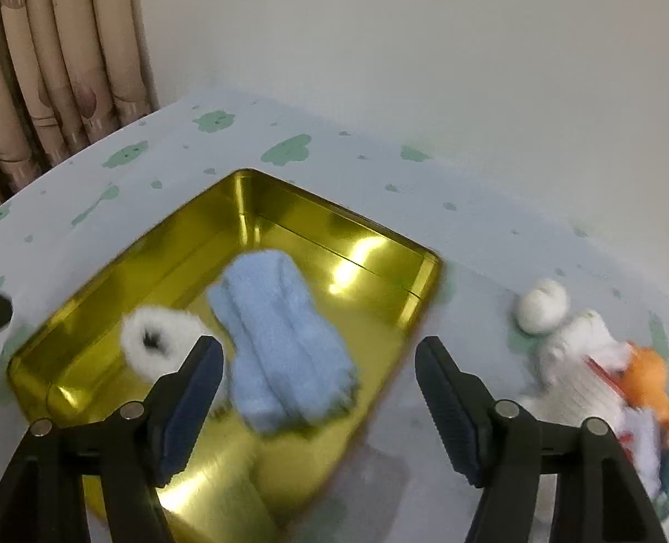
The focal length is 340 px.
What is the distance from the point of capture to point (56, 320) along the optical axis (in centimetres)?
15.5

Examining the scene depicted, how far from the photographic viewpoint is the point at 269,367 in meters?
0.17

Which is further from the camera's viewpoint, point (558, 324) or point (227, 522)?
point (558, 324)

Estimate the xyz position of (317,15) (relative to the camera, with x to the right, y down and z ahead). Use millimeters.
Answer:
(-17, -302, 323)

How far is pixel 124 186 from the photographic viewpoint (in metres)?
0.29

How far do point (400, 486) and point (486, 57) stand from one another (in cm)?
36.0

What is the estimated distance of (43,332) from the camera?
14.7 centimetres

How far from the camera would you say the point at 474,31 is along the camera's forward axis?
24.9cm

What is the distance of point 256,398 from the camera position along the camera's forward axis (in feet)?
0.55

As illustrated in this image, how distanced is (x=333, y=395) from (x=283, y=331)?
0.04 m

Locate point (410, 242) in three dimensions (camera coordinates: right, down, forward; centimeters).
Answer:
(5.0, -1.9, 22.1)

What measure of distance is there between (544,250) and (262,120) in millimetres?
369

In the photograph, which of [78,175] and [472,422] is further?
[78,175]

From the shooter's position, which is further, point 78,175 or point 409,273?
point 78,175

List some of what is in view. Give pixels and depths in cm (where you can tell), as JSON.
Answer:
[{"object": "rolled blue fluffy cloth", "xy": [283, 347], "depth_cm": 17.6}, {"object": "beige curtain", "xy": [45, 27]}, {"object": "white fluffy roll", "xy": [156, 336], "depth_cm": 15.7}, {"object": "gold metal tin", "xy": [266, 204], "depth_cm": 27.1}]

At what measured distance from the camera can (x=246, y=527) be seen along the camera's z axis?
0.14 metres

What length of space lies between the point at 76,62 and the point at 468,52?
0.70m

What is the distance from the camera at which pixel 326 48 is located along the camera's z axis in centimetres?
35.1
